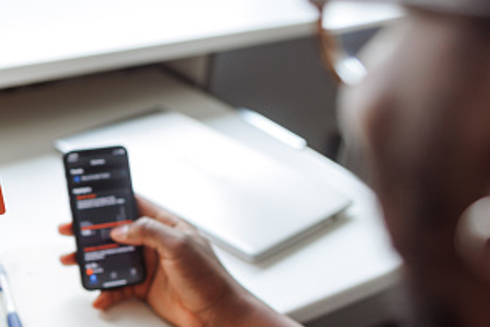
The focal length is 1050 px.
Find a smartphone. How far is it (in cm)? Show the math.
Pixel: (103, 215)
Edge pixels: (95, 148), (113, 287)
Size in pixels = sqrt((113 - 95)^2 + (287 - 148)^2) = 140 px
Physical size: about 13.1 cm
Distance from the camera = focal length * physical size / size in pixels = 1050 * 13.1 / 140 = 98.2 cm
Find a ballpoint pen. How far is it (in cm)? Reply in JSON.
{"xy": [10, 308], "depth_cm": 92.8}
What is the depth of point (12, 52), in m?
1.128
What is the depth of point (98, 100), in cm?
131.1
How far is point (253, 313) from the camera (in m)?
0.944
